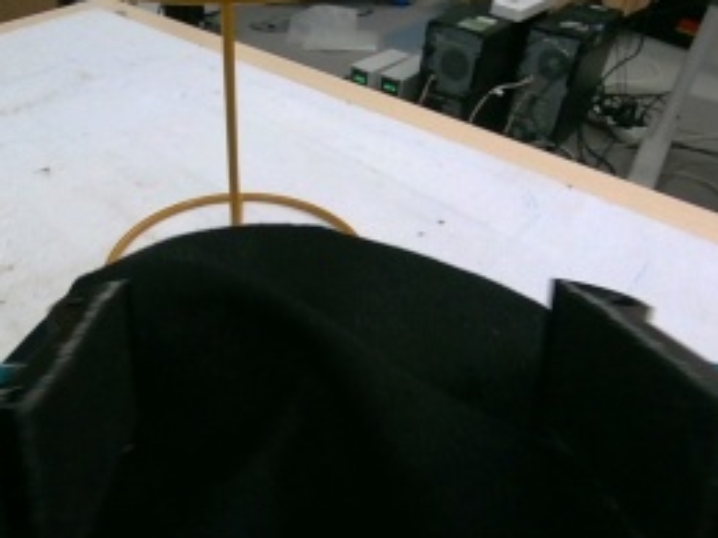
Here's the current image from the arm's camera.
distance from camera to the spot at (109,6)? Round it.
Approximately 77 cm.

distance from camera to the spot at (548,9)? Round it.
Approximately 174 cm.

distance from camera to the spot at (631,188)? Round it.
Approximately 46 cm.

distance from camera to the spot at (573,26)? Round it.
Approximately 169 cm.

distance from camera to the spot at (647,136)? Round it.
Approximately 181 cm.

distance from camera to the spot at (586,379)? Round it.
Approximately 10 cm.

